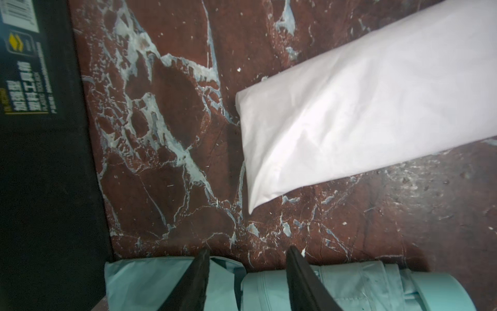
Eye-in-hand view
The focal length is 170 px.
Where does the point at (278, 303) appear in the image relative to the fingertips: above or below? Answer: below
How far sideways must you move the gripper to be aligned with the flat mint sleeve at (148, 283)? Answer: 11 centimeters to the left
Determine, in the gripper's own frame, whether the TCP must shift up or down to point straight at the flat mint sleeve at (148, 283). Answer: down
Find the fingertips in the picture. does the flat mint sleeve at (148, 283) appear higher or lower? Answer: lower
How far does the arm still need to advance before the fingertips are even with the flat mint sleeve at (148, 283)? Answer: 5 centimeters
